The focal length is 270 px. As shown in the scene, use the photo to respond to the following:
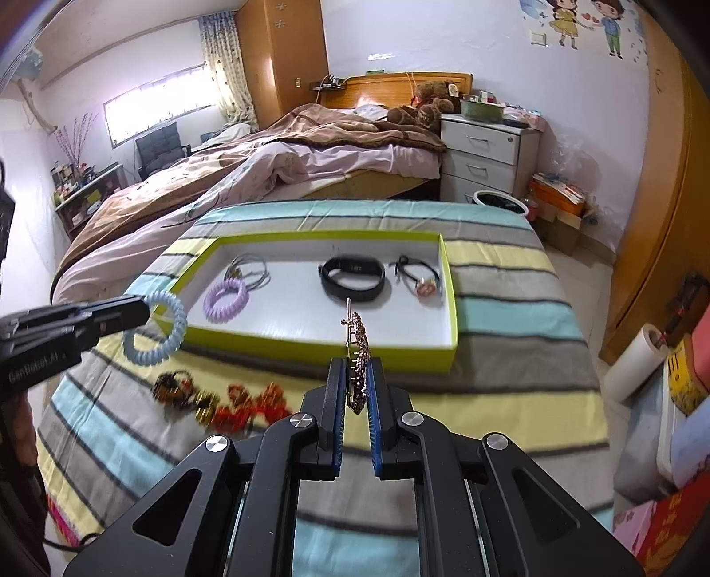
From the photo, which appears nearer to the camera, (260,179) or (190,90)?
(260,179)

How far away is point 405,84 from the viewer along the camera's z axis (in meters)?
1.40

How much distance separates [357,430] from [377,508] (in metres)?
0.06

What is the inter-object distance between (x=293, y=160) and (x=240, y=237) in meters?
0.63

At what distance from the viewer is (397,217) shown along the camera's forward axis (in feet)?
1.23

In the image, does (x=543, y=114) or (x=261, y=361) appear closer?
(x=261, y=361)

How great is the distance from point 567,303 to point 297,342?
0.886 feet

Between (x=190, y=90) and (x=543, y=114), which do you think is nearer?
(x=543, y=114)

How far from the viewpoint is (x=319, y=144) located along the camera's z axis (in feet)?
3.11

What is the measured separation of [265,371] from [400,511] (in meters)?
0.15

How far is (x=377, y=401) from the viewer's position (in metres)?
0.09

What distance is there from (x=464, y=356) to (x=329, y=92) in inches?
99.81

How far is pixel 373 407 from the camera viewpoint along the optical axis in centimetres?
8.5

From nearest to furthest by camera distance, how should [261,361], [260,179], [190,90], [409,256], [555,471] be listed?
1. [555,471]
2. [261,361]
3. [409,256]
4. [260,179]
5. [190,90]

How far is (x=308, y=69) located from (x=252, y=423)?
2.71 m

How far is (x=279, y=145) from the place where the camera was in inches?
31.08

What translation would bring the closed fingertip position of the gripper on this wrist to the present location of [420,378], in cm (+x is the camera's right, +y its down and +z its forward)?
(4.9, 2.3, 6.4)

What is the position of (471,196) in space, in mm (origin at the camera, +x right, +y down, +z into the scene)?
(571, -491, 1168)

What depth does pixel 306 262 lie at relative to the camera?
0.31 metres

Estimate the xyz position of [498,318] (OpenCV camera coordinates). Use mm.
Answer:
(132, 19, 223)

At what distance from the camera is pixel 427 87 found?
112.4 cm

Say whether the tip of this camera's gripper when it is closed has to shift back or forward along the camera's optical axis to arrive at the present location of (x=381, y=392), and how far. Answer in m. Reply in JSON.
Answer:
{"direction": "back", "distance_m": 0.037}

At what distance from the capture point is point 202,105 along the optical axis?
6.595 ft

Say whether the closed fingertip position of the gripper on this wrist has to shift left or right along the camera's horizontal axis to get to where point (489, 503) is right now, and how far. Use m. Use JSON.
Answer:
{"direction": "right", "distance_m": 0.032}

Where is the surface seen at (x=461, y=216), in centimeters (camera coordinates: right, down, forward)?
(15.8, -11.9, 36.2)

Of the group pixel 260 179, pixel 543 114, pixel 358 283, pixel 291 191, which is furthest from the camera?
pixel 543 114

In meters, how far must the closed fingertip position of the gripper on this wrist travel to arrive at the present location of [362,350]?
0.01
